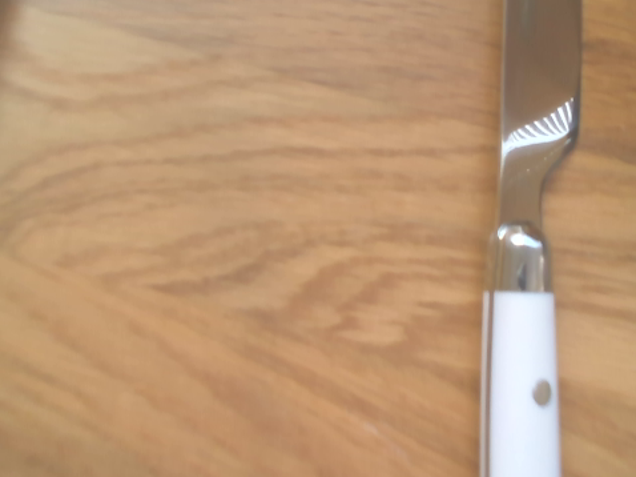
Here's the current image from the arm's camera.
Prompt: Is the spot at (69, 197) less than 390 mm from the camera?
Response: Yes.

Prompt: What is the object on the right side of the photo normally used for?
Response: It is normally used for cutting or spreading food at a meal.

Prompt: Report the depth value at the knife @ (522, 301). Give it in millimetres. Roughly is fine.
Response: 155 mm.

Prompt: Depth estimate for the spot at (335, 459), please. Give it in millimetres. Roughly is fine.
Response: 163 mm.

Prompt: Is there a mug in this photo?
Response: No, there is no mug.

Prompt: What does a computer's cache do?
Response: It keeps recently or often used data close at hand so it can be reached more quickly.

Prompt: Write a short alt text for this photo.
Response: A table knife with a white handle and a shiny metal blade lies on a wood-grain surface.

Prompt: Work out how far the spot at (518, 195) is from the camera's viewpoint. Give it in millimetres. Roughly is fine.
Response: 163 mm.

